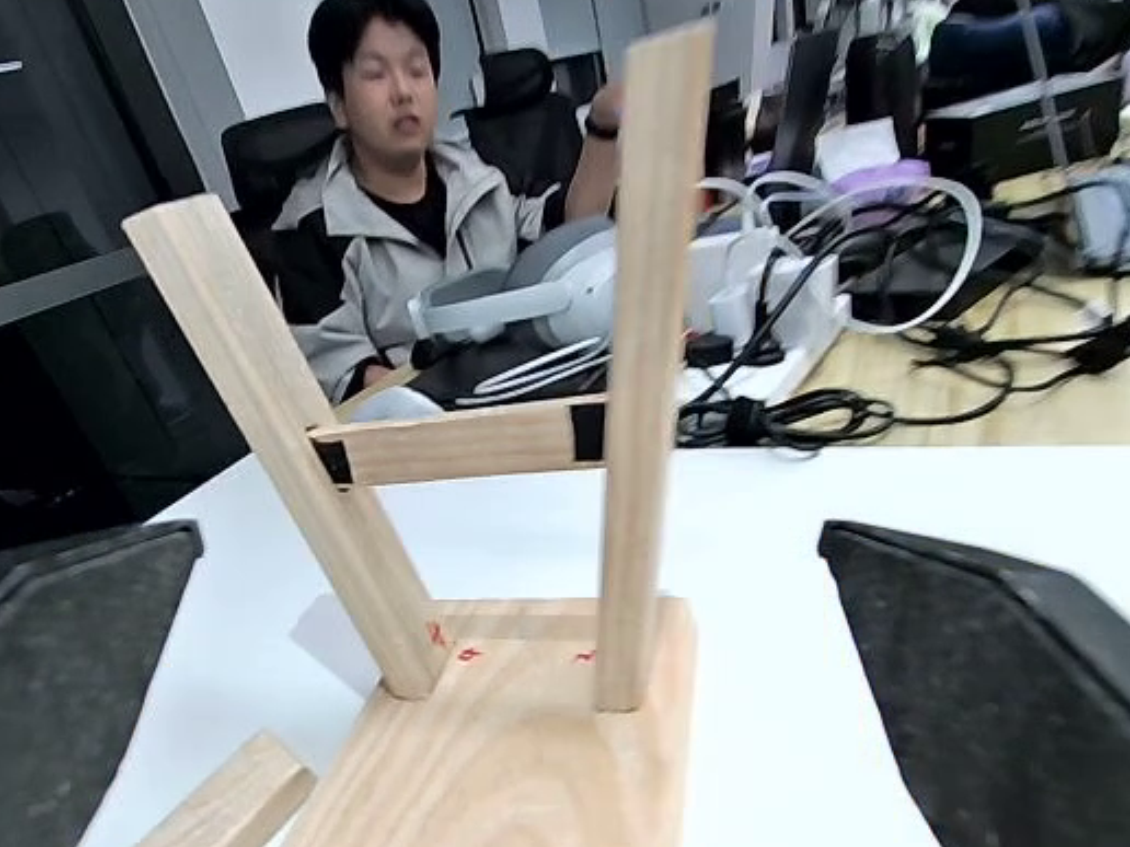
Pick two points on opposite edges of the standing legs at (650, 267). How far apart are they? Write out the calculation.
Real span: about 21.4 cm
Opposite edges: (610, 709), (672, 29)
Apparent span = sqrt((672 - 610)^2 + (709 - 29)^2) = 683 px
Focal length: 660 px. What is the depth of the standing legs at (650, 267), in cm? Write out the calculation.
Distance from the camera = focal length * real span / apparent span = 660 * 21.4 / 683 = 20.7 cm
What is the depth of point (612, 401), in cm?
20.4
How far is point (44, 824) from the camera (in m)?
0.062
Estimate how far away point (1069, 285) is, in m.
0.554
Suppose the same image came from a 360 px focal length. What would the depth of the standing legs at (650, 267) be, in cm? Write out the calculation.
Distance from the camera = focal length * real span / apparent span = 360 * 21.4 / 683 = 11.3 cm
